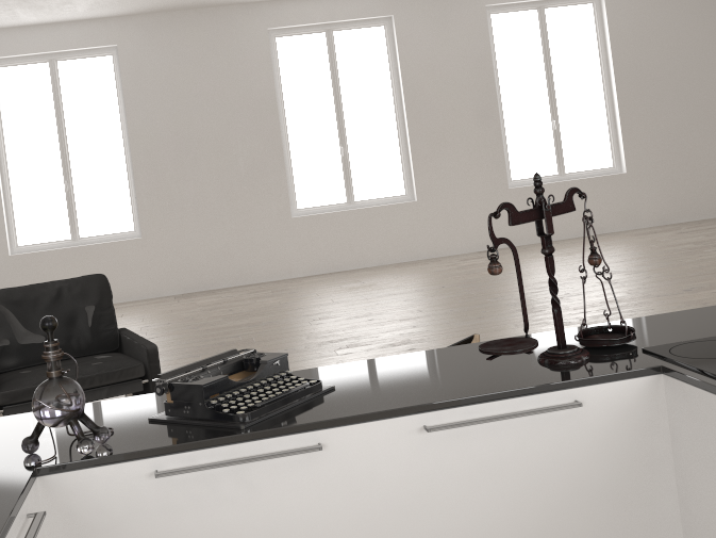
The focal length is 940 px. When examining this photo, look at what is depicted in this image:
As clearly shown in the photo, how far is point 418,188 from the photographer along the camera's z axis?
13.2 m

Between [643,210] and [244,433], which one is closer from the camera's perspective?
[244,433]

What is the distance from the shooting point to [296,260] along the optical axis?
13.0m

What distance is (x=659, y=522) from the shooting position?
2339 mm

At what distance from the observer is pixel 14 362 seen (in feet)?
18.4

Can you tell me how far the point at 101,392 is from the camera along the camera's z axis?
5.17 meters

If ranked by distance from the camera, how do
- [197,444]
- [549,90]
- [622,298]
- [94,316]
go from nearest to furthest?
[197,444]
[94,316]
[622,298]
[549,90]

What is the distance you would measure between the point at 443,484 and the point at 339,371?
0.53 meters

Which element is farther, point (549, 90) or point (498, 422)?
point (549, 90)

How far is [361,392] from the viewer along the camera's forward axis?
2.39 meters

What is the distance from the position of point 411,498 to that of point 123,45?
11.2 metres

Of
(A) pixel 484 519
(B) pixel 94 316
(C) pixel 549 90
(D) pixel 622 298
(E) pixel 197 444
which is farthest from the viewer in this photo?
(C) pixel 549 90

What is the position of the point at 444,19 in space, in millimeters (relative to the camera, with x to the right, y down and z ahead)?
(1220, -3506, 13061)

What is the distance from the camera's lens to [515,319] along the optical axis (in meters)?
7.99

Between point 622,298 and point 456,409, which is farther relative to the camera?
point 622,298

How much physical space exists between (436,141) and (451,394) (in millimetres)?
11169

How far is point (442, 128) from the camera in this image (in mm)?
13191

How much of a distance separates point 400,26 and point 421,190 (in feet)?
7.60

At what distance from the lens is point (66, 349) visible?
5.74 m

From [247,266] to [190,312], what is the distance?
2.19m

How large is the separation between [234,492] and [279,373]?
1.35ft

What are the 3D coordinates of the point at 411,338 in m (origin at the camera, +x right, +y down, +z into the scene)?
(0.42, 0.55, 7.71)

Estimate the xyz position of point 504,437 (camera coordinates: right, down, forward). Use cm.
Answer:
(34, 39, 225)
